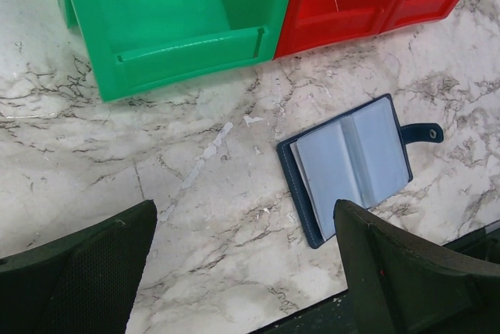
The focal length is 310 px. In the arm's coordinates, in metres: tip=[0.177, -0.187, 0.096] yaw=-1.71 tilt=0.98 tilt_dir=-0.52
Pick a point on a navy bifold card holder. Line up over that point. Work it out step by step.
Navy bifold card holder: at (343, 158)
Going straight down, the gripper lands at: (190, 193)
Error right in the image ≈ 0.146 m
Error up in the image ≈ 0.027 m
Image right, in the arm's axes = (cos(yaw), sin(yaw)) = (cos(-1.71), sin(-1.71)) = (-0.139, -0.990)
Image up, in the arm's axes = (-sin(yaw), cos(yaw)) = (0.990, -0.139)
Move = error right × image right + error up × image up = 0.146 × (-0.139, -0.990) + 0.027 × (0.990, -0.139) = (0.006, -0.148) m
Goal = tip + move = (0.177, -0.187) + (0.006, -0.148) = (0.183, -0.335) m
Distance to move = √(0.006² + (-0.148)²) = 0.148 m
Lined up to begin with (within 0.02 m)? 0.148 ≥ 0.02, so no
